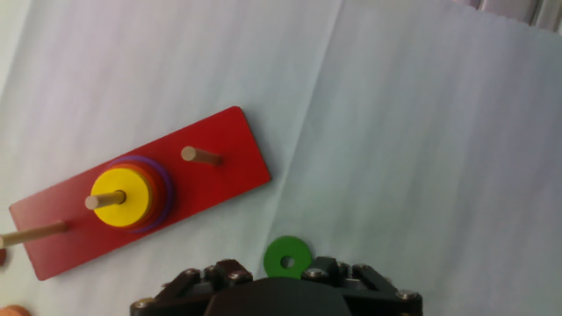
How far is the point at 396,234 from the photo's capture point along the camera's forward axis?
0.280 m

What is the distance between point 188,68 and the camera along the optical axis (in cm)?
28.8

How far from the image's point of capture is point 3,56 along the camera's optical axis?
0.293m

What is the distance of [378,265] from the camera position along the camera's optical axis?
0.281m

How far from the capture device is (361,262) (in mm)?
281

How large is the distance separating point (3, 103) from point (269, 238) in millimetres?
219

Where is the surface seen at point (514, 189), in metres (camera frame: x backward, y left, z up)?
(-0.278, -0.161, -0.024)

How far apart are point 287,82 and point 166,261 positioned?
0.510ft

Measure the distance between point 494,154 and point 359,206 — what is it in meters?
0.101

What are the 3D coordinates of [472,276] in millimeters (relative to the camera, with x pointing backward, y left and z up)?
(-278, -132, -86)

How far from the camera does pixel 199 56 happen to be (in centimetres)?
28.7

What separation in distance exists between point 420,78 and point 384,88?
0.085 feet

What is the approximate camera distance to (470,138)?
280 millimetres

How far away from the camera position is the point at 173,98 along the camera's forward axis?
0.944 ft
